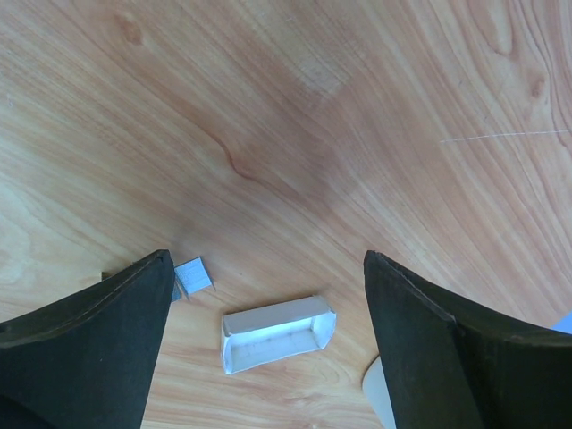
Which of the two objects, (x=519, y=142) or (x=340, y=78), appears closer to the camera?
(x=340, y=78)

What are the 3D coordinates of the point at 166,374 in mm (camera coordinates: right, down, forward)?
(-62, 83, 195)

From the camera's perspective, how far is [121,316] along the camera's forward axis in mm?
95

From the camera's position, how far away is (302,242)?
182mm

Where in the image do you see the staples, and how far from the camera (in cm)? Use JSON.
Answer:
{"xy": [193, 275], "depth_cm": 16.4}

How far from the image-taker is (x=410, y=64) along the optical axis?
0.500ft

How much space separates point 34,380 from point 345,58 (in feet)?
0.432

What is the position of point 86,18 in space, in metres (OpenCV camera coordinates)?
(-0.056, -0.055, 0.103)

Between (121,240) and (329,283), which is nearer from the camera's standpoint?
(121,240)

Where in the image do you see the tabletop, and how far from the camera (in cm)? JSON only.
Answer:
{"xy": [342, 134], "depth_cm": 15.8}

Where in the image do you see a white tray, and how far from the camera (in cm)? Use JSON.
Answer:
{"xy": [278, 332], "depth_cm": 19.7}

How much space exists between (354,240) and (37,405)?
154 mm

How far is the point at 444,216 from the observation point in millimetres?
212

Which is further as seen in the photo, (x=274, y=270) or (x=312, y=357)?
(x=312, y=357)

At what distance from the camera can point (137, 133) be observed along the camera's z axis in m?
0.126

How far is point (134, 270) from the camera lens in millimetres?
115

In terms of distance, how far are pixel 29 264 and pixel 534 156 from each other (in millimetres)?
248

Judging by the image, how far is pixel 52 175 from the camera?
122 millimetres

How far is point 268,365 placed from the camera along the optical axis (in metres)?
0.225

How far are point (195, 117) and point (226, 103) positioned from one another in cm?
1.2
